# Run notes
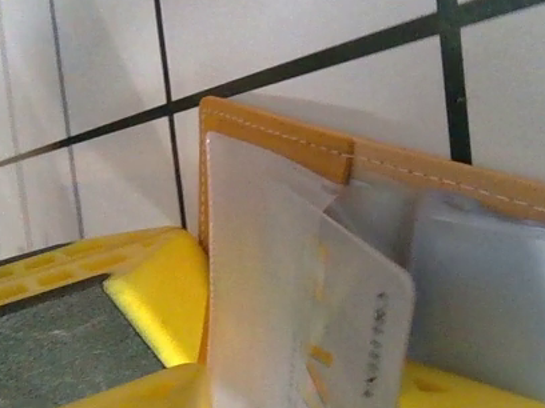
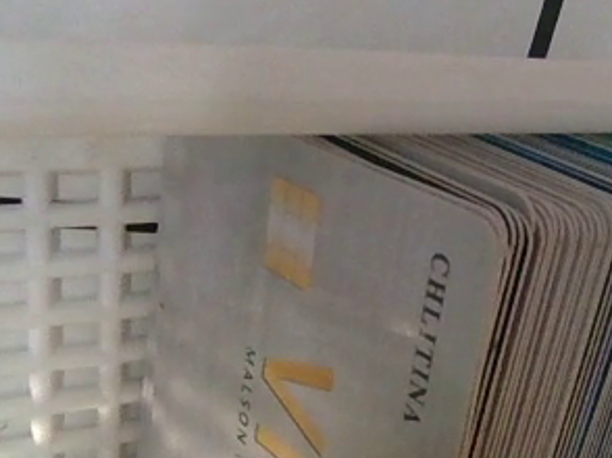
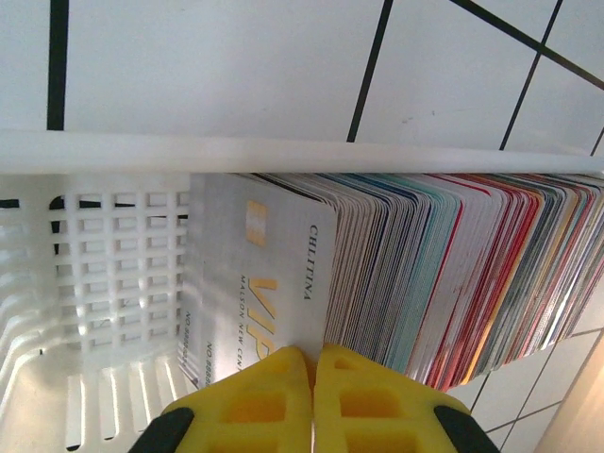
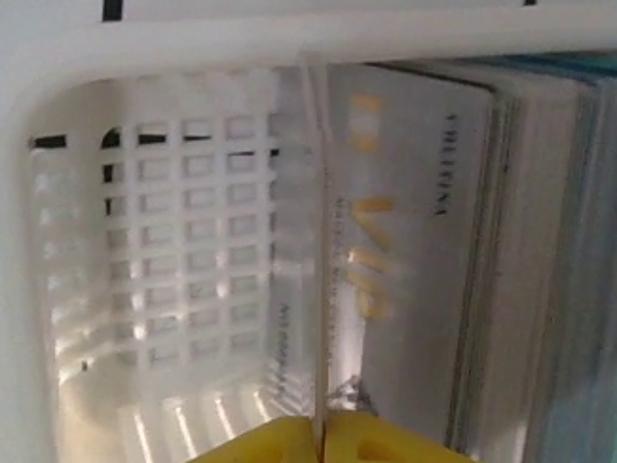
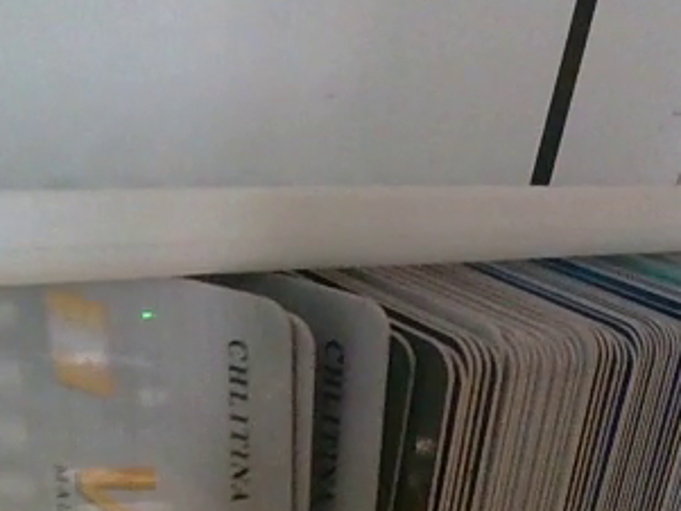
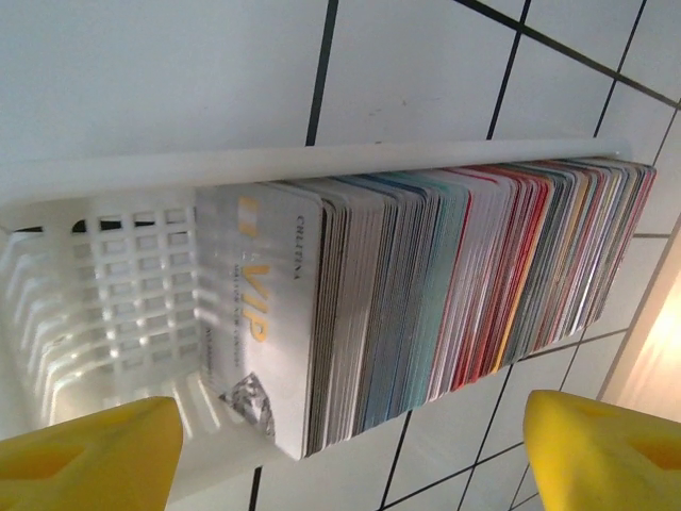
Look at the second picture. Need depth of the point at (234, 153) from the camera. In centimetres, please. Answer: 10.0cm.
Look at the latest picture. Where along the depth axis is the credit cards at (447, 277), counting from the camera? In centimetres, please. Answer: 13.7cm.
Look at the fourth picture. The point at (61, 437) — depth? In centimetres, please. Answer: 17.3cm.
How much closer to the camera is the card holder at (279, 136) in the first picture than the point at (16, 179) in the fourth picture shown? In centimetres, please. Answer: 2.6cm.
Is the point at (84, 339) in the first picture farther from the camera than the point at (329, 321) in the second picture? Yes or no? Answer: Yes.
